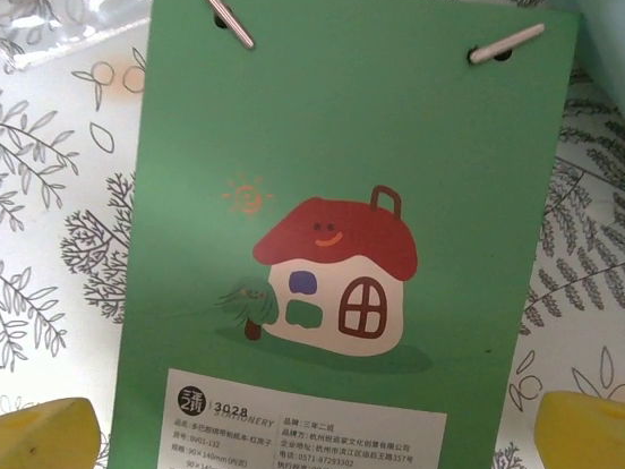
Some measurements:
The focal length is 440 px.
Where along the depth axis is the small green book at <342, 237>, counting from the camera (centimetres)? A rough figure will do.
Maybe 10 cm.

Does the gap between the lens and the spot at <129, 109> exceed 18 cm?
nope

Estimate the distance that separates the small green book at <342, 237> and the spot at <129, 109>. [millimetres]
I get 67 mm.

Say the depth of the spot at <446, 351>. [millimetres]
About 96 mm.

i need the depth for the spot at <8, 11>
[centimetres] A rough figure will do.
The spot at <8, 11> sits about 12 cm away.

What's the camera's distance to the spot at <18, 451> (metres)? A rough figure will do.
0.07 m.

